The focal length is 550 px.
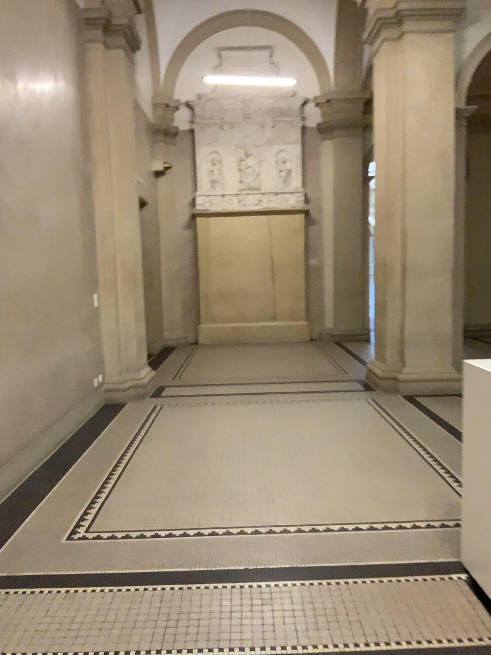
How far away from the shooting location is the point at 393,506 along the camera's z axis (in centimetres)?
324

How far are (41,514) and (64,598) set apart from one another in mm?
958

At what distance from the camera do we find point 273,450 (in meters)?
4.33

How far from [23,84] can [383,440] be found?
12.8 ft

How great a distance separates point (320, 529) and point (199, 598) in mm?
845

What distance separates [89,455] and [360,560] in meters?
2.43

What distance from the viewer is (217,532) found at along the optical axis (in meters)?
3.01

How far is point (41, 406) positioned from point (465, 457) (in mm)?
3113

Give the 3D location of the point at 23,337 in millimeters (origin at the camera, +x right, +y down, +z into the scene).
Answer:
(-1621, 88, 3980)

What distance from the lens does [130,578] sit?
2.58 meters

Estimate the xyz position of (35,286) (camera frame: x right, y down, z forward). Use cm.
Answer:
(-163, -30, 425)

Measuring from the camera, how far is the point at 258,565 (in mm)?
2662

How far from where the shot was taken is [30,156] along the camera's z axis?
4.17m

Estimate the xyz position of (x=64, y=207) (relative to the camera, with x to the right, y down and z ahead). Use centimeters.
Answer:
(-164, -106, 493)

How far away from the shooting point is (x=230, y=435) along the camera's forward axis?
4762mm

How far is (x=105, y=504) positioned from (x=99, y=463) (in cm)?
77

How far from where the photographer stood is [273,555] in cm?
275

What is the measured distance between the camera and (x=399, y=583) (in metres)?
2.48
